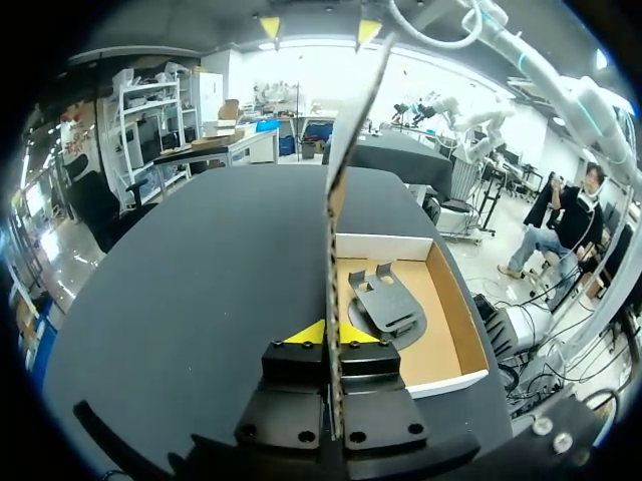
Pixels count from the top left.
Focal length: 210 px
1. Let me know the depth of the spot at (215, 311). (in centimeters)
21.8cm.
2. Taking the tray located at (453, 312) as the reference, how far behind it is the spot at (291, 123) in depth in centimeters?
342.0cm.
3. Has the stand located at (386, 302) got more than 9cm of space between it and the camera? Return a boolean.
True
